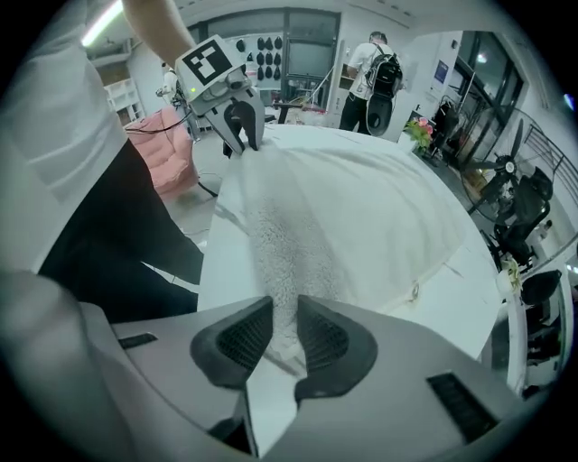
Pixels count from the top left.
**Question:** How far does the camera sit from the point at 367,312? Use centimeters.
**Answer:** 6.8 cm.

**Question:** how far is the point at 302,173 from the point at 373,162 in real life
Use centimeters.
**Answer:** 21.1 cm.

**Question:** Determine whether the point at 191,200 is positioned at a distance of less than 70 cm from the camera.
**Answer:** No.

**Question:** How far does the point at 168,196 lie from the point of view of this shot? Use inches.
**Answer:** 33.3 in.

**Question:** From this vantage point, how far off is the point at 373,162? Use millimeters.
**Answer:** 288 mm.

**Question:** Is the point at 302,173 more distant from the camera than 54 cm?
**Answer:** No.

